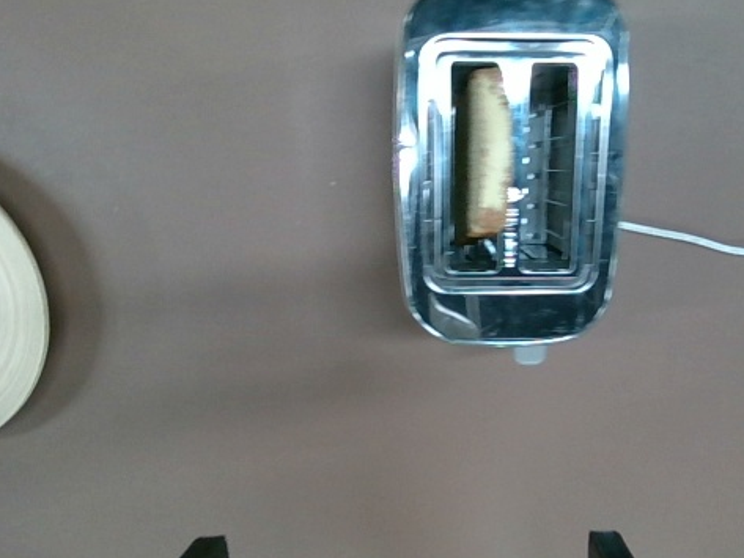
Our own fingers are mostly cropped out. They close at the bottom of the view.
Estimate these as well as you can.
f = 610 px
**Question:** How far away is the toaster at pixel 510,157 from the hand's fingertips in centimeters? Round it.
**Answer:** Approx. 30 cm

